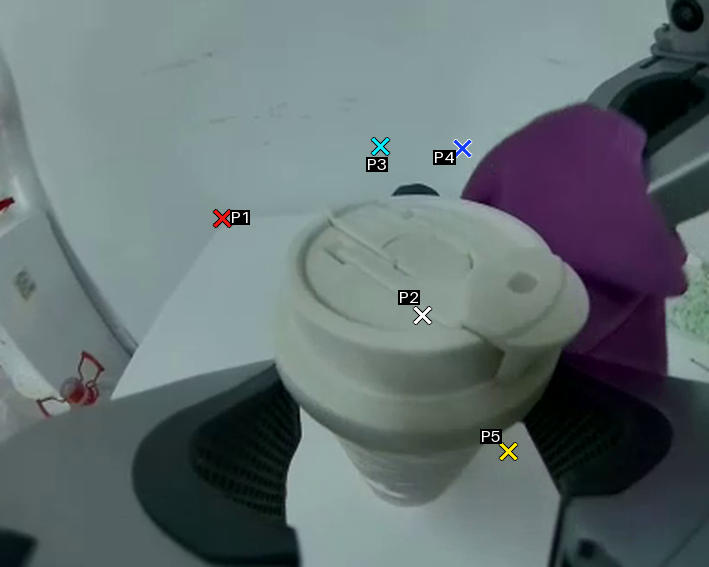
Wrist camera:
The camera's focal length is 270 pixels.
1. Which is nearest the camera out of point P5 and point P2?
Point P2.
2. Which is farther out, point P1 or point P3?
Point P1.
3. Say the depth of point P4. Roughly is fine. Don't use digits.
Forty-six centimetres.
